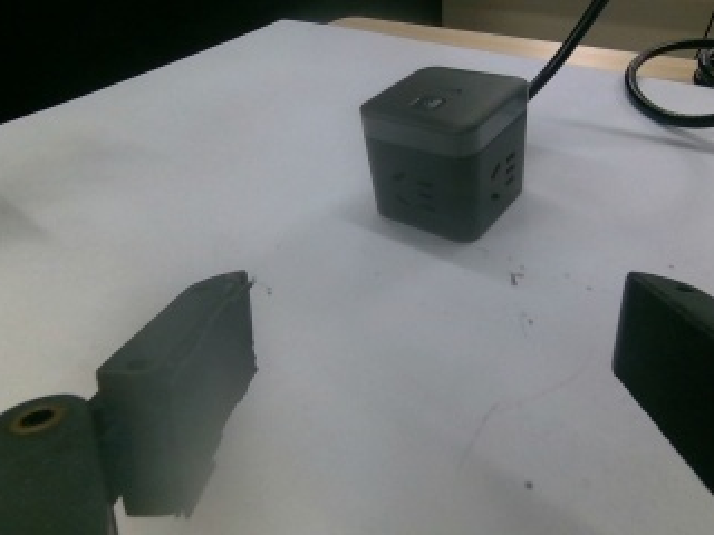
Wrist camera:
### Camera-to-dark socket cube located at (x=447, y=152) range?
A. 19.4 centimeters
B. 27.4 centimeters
A.

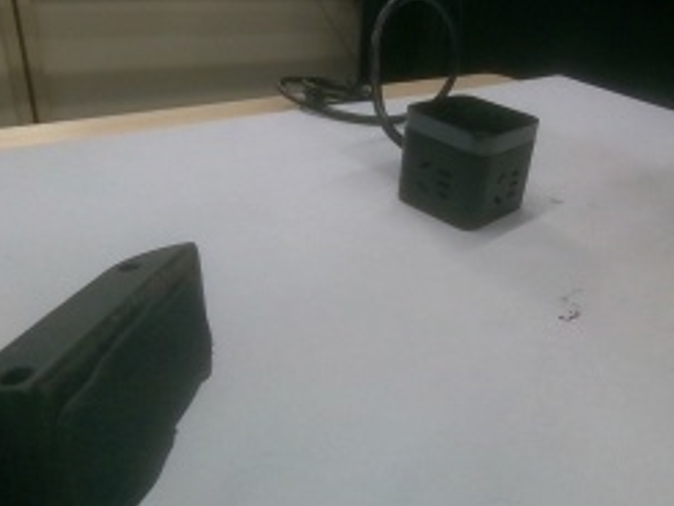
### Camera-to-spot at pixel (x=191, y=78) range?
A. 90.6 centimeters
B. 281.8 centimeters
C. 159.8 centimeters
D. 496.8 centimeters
C.

